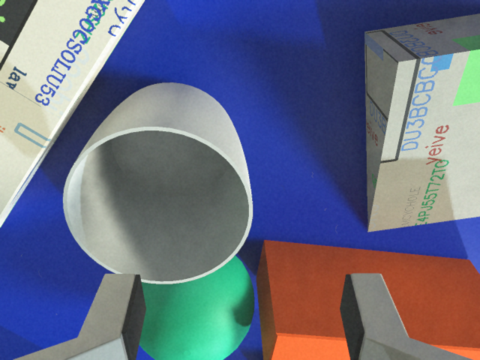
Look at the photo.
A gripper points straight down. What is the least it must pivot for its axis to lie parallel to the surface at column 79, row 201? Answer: 1°
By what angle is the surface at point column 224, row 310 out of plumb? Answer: 41°
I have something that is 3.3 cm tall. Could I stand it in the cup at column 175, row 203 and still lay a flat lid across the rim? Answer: Yep
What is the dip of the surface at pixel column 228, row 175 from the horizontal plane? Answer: 81°
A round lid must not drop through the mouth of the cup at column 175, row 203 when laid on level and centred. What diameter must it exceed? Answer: 6.2 cm
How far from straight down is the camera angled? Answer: 30°
